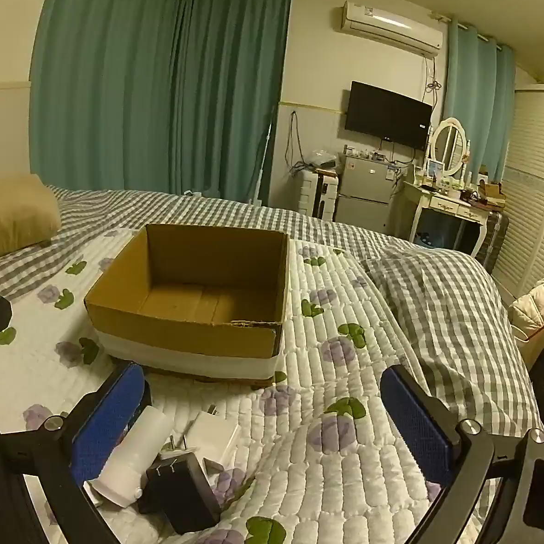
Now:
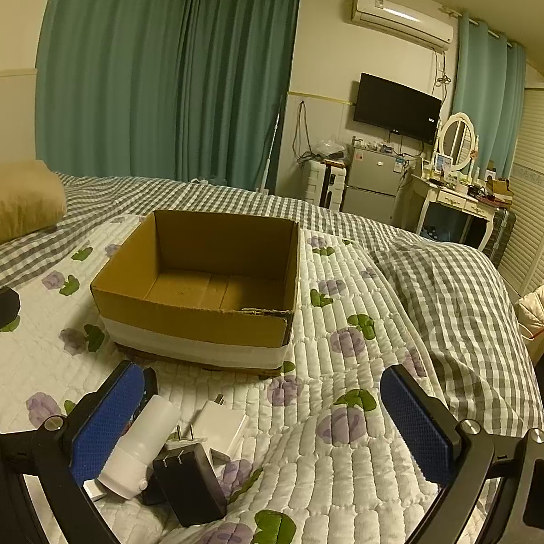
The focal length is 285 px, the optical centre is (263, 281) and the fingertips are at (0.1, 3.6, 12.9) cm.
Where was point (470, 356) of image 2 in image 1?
[460, 361]
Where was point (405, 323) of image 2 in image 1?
[395, 331]
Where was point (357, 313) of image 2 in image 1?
[347, 322]
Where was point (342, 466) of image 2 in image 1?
[332, 473]
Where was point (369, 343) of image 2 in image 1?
[359, 351]
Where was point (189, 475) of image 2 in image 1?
[182, 484]
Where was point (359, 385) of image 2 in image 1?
[349, 394]
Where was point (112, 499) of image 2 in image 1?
[108, 507]
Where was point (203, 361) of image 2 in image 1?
[196, 373]
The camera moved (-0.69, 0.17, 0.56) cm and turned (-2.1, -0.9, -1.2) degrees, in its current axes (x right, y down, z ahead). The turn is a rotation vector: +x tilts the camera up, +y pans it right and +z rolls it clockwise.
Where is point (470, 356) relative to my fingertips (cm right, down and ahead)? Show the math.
Same point in image 1: (460, 361)
Lens distortion: too large to triangulate
Depth by eye ≈ 23.4 cm
Right of the camera ≈ 21.8 cm
Down from the camera ≈ 7.9 cm
From the fingertips = (right, down, depth) − fingertips = (21.8, 7.9, 23.4) − (0.1, 3.6, 12.9) = (21.7, 4.3, 10.5) cm
Would closing now pinch that exact spot? no
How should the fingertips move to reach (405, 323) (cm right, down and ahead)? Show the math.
Same point in image 1: (395, 331)
Lens distortion: too large to triangulate
Depth by eye ≈ 31.4 cm
Right of the camera ≈ 17.2 cm
Down from the camera ≈ 5.2 cm
From the fingertips = (right, down, depth) − fingertips = (17.2, 5.2, 31.4) − (0.1, 3.6, 12.9) = (17.1, 1.6, 18.5) cm
Would closing now pinch that exact spot? no
